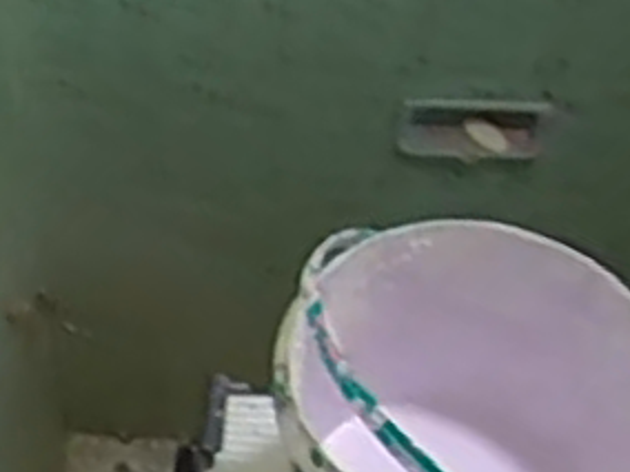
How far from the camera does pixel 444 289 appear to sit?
24.70 inches

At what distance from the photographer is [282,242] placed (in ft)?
7.338

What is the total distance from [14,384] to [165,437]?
1.330 ft

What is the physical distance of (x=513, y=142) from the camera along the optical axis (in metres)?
2.152

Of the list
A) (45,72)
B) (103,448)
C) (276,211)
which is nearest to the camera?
(45,72)

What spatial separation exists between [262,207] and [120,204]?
0.247 meters

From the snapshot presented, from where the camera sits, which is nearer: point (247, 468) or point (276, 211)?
point (247, 468)

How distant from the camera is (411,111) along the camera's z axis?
6.776 ft

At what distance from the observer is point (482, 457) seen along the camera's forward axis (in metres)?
0.687

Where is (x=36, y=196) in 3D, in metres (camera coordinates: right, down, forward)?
(-0.476, -0.068, 2.121)

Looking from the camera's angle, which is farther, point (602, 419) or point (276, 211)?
point (276, 211)

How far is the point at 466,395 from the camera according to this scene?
69.2 cm

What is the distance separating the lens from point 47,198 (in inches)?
83.84

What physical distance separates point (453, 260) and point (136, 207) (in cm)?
160.9

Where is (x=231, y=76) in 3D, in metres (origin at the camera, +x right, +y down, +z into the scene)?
(-0.133, -0.256, 2.012)

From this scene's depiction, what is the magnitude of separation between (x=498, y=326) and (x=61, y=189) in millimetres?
1582

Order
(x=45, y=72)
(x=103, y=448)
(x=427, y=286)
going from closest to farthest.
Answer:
1. (x=427, y=286)
2. (x=45, y=72)
3. (x=103, y=448)

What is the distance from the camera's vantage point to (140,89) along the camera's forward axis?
2.029 meters

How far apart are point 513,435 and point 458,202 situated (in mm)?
1515

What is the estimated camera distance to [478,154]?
2142 mm

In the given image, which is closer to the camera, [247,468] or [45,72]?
[247,468]

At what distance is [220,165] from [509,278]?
155.0cm

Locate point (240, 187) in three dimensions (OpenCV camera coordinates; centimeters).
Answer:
(-12.8, -8.4, 216.3)
